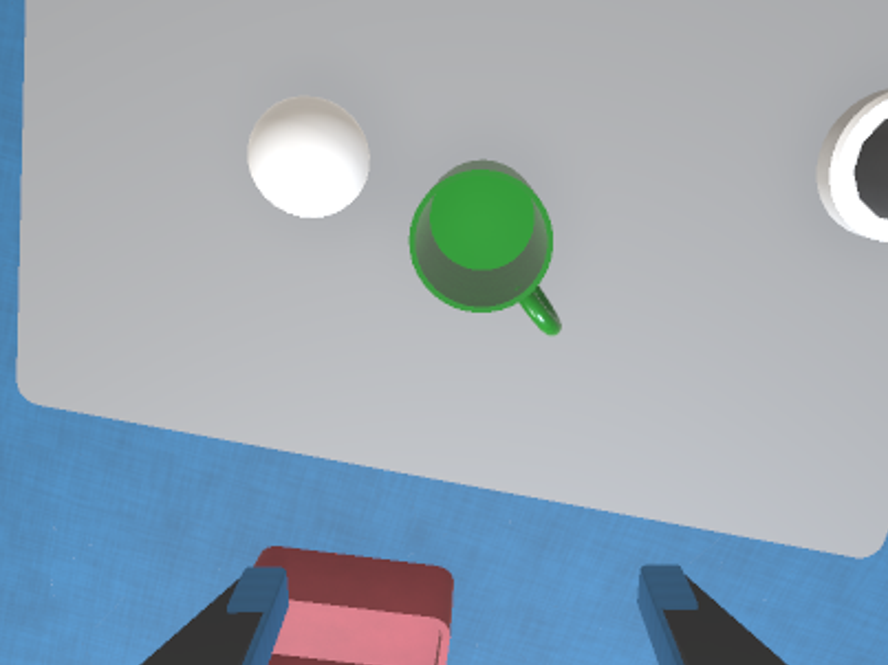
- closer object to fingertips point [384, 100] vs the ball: The ball
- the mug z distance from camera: 17 in
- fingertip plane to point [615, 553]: 13 in
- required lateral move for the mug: Right
